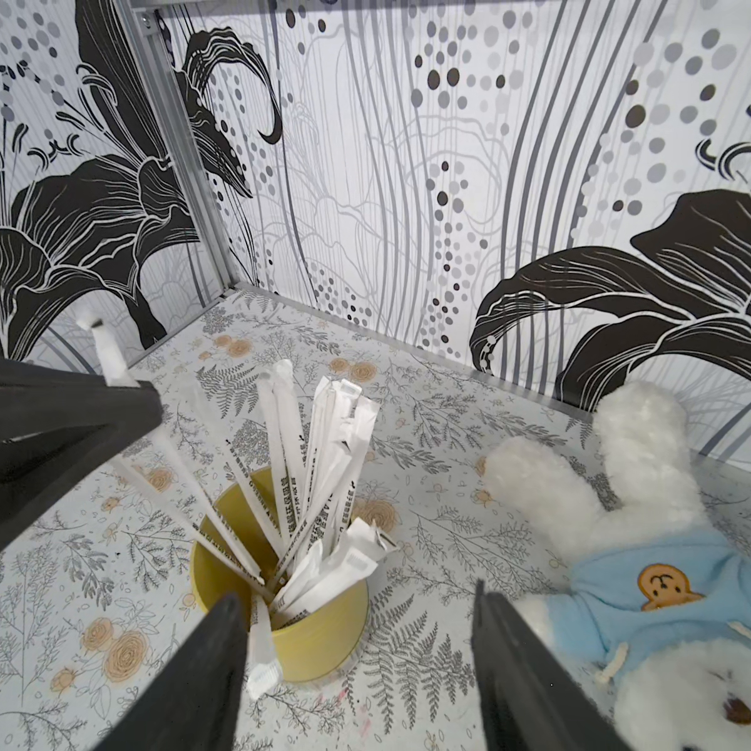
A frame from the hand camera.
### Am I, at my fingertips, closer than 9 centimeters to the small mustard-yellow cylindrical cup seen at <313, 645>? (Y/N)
N.

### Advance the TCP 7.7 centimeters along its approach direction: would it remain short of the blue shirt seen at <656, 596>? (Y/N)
Y.

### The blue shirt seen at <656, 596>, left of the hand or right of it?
Right.

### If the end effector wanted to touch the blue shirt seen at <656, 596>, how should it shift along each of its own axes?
20.9 centimeters right, 17.7 centimeters down, 14.2 centimeters forward.

